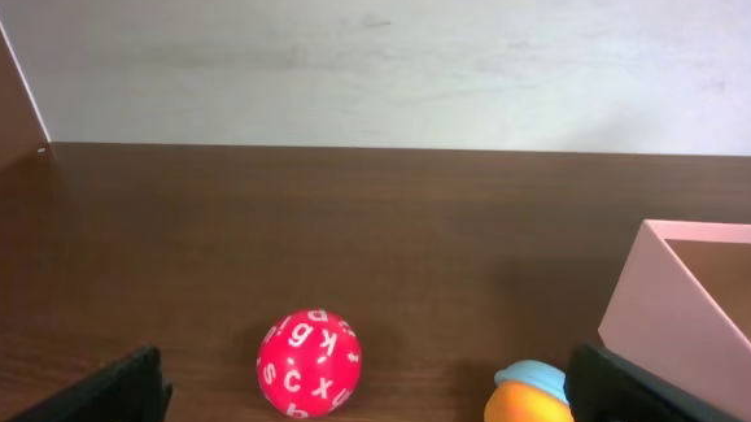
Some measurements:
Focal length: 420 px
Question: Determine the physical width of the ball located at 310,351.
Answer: 6.1 cm

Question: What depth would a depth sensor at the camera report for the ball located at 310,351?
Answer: 23.9 cm

